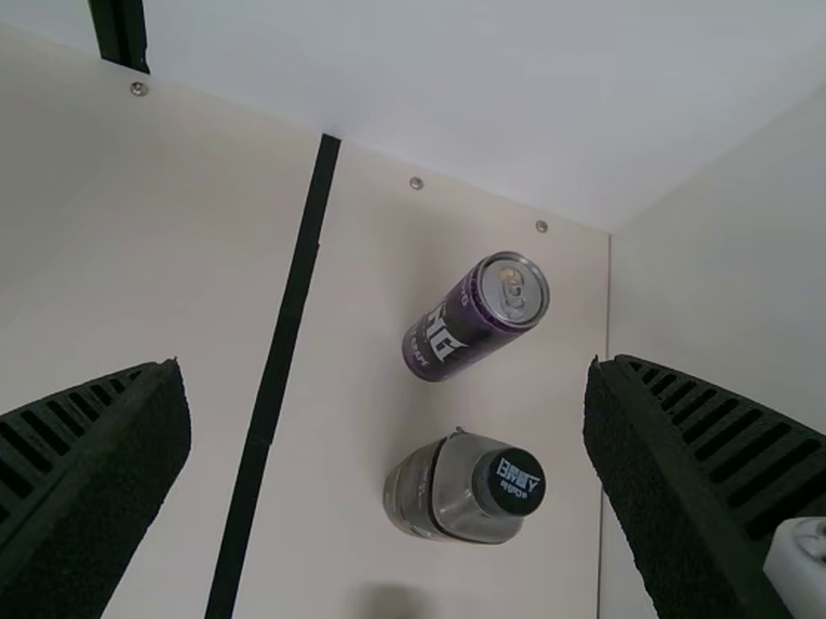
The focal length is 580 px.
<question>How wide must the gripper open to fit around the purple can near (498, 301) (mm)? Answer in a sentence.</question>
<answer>The purple can near (498, 301) has a width of 51 mm.</answer>
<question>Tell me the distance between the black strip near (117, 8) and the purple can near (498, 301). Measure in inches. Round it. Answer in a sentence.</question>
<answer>From the black strip near (117, 8) to the purple can near (498, 301) it is 15 in.</answer>
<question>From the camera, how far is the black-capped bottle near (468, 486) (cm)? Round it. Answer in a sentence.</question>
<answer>Measured from the camera, the black-capped bottle near (468, 486) is 34 cm away.</answer>
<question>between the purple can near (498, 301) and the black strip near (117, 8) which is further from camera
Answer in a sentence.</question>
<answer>Of the two, the purple can near (498, 301) and the black strip near (117, 8), the farther is the black strip.</answer>
